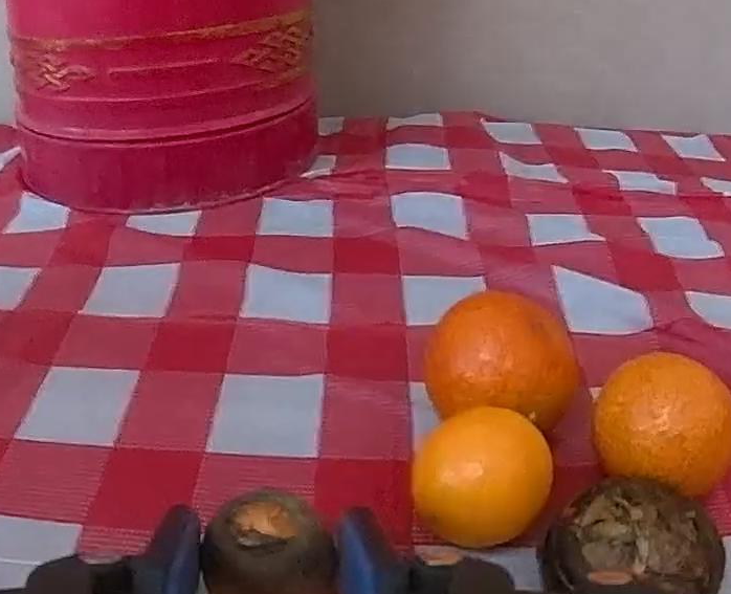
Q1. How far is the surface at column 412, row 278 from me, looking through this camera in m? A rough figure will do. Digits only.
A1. 0.28

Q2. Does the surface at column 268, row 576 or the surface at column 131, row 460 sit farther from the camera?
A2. surface at column 131, row 460

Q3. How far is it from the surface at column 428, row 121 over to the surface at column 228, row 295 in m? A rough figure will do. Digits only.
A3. 0.19

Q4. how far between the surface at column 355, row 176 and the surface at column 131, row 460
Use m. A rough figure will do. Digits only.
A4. 0.19

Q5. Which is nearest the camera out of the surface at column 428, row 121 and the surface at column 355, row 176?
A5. surface at column 355, row 176

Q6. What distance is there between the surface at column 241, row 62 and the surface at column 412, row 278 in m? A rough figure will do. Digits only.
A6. 0.12

